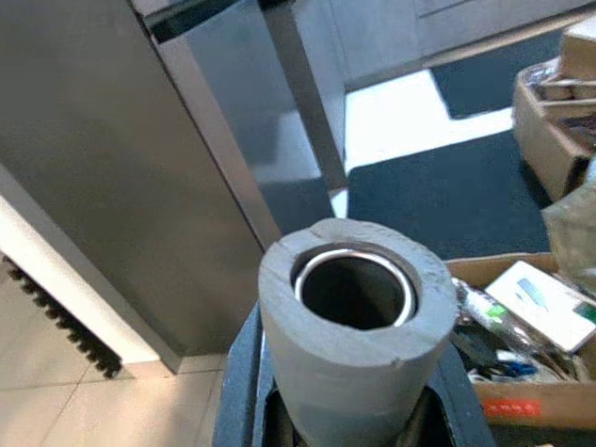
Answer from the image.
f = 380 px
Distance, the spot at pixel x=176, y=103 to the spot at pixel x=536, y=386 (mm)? 812 millimetres.
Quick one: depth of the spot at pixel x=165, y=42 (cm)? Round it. 62 centimetres.
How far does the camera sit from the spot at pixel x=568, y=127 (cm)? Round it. 100 centimetres.
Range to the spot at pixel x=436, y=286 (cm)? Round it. 6 centimetres.
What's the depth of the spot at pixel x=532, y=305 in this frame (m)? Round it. 0.78 metres.
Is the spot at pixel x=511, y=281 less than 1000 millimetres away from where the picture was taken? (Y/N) Y.
